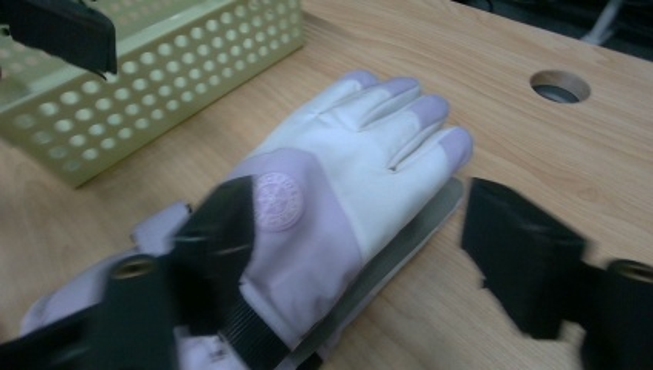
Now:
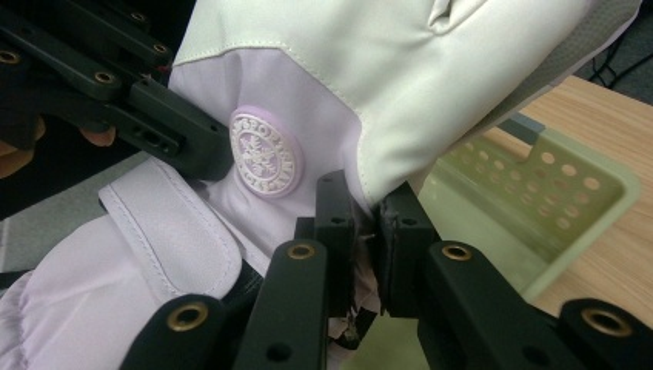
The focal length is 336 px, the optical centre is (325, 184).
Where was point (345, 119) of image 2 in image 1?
out of view
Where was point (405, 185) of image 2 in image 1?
on the gripper
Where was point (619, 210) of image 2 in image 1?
out of view
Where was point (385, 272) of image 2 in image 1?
on the gripper
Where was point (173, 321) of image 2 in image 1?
on the gripper
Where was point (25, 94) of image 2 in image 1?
out of view
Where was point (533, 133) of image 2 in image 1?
out of view
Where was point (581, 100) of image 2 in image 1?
out of view
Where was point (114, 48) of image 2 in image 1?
out of view
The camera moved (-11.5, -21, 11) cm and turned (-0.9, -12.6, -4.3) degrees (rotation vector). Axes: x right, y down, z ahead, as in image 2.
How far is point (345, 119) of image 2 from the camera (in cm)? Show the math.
Same point in image 1: out of view, so can't triangulate
Estimated depth: about 9.5 cm
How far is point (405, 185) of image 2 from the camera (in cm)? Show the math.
Same point in image 1: it moves with the camera, so can't triangulate
Estimated depth: about 9.6 cm
